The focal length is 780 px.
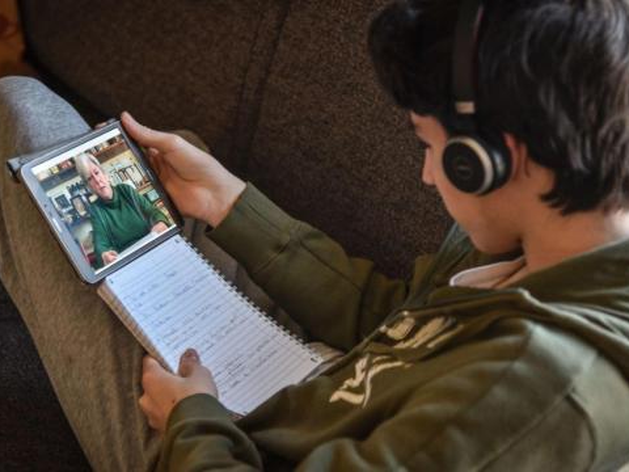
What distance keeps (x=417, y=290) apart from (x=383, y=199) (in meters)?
0.22

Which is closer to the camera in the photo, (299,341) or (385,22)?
(385,22)

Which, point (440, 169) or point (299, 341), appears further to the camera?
point (299, 341)

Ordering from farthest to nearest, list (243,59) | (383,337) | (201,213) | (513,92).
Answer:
(243,59), (201,213), (383,337), (513,92)

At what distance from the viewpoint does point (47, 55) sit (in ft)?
5.28

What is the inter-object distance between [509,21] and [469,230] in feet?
0.70

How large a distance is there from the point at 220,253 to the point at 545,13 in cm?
64

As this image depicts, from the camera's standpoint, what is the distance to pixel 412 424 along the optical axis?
64 cm

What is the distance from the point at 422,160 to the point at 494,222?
351 millimetres

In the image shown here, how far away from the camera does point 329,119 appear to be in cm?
117

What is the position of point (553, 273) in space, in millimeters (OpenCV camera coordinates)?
(209, 33, 682)

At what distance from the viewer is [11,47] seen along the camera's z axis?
1.60 meters

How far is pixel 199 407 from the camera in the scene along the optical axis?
2.59ft

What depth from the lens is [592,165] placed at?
25.8 inches

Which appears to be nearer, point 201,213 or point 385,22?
point 385,22

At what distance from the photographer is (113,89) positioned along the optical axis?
58.9 inches

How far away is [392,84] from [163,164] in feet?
1.51

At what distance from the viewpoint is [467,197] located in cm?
72

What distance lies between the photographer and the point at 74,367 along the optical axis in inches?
36.4

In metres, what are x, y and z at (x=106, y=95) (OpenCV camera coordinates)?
(-0.40, -0.27, 1.51)

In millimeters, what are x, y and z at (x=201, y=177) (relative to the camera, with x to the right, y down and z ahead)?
(-153, -79, 1047)

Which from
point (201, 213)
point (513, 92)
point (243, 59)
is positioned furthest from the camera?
point (243, 59)

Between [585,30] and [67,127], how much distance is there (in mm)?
705
